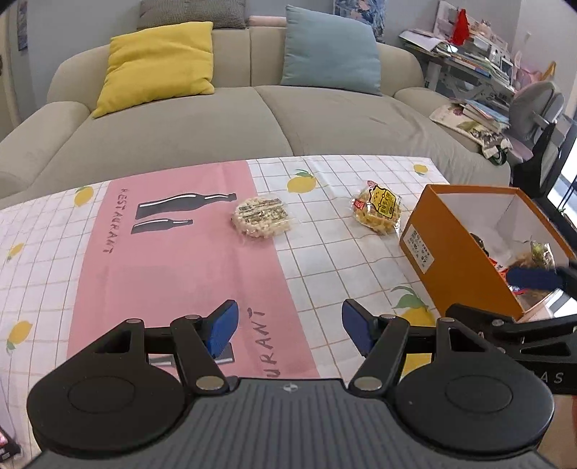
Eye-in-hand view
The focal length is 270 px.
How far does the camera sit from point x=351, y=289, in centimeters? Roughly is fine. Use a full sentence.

The distance between the lens and point x=351, y=289 is 33 cm.

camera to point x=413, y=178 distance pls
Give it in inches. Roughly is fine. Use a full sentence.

Looking through the camera, point x=413, y=178 is about 22 in away.

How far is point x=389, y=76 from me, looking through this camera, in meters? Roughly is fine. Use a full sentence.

Point x=389, y=76 sits 1.13 m from the camera.

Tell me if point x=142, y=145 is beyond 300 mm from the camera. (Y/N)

Y

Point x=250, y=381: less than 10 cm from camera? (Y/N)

Y

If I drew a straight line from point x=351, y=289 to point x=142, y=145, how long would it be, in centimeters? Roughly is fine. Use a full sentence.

distance from point x=351, y=289 to point x=142, y=145 is roughly 56 cm

